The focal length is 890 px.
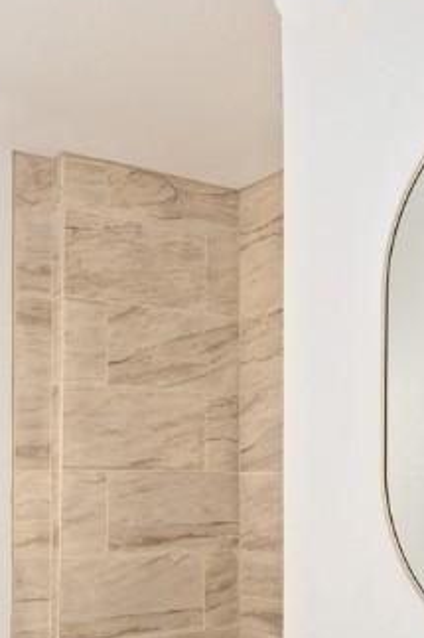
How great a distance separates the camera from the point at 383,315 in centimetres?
149

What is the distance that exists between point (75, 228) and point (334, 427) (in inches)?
73.1

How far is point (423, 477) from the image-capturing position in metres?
1.38

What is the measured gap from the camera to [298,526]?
1.59m

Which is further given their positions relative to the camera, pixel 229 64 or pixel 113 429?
pixel 113 429

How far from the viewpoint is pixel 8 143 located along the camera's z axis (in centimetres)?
317

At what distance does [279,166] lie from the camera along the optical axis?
343cm

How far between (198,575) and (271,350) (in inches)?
35.6

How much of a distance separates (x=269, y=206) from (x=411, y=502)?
7.37ft

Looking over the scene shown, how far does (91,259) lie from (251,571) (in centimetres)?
134

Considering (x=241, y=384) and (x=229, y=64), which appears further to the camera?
(x=241, y=384)

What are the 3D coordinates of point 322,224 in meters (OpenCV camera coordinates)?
(0.19, -0.16, 1.64)

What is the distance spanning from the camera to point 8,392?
10.1ft

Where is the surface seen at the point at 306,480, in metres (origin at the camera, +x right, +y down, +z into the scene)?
(0.17, 0.29, 1.59)

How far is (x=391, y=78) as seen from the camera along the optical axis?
60.5 inches

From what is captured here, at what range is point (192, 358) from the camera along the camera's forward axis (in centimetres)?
342

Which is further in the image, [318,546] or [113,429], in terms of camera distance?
[113,429]

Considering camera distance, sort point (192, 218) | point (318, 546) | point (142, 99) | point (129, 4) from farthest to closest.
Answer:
point (192, 218), point (142, 99), point (129, 4), point (318, 546)

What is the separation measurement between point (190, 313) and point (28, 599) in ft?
4.04

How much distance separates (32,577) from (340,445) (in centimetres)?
185

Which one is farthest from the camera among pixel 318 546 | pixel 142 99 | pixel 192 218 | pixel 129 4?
pixel 192 218

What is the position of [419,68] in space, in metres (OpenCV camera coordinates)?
(0.32, -0.38, 1.49)

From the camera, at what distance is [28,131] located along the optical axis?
3.06m
